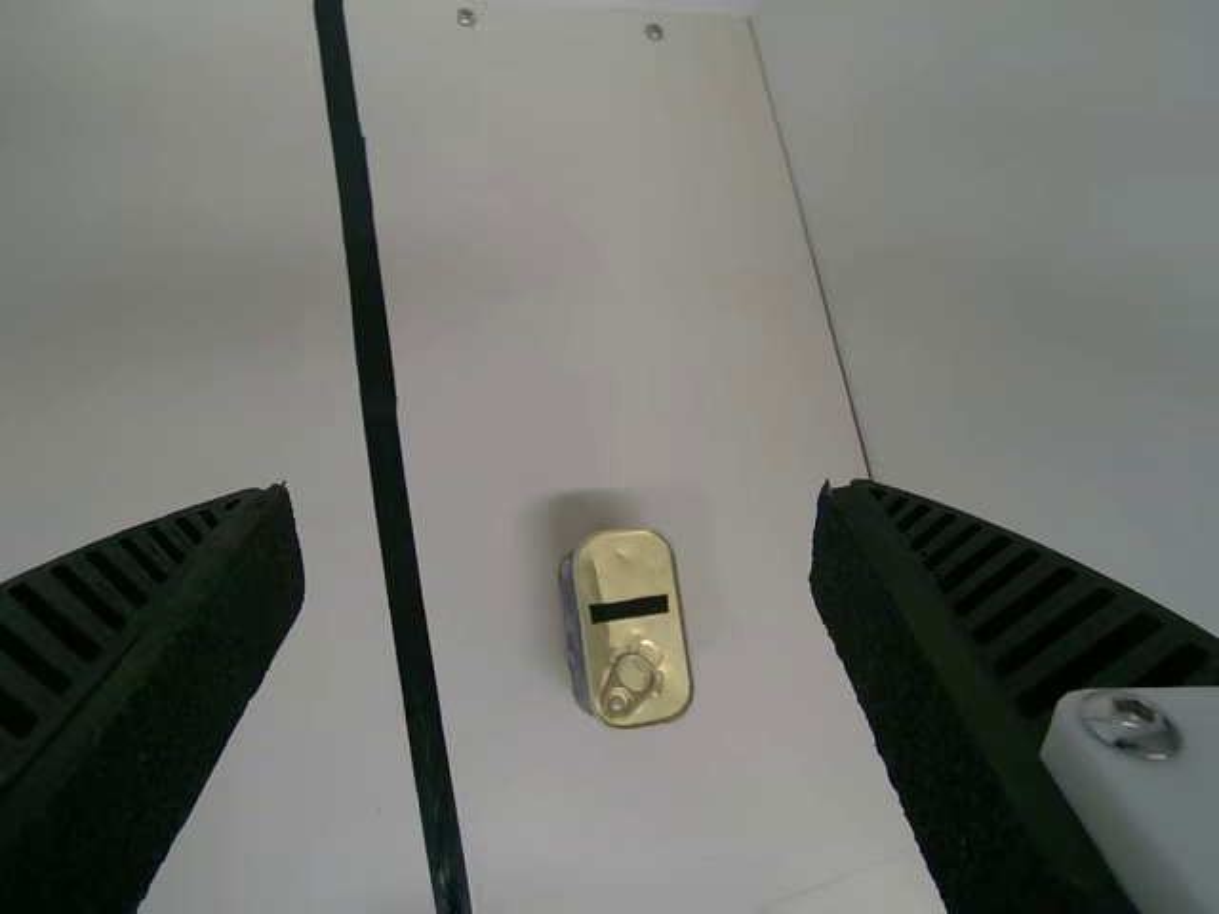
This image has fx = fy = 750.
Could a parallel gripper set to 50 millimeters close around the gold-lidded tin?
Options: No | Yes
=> No
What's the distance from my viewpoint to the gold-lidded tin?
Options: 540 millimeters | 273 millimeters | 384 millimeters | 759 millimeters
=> 384 millimeters
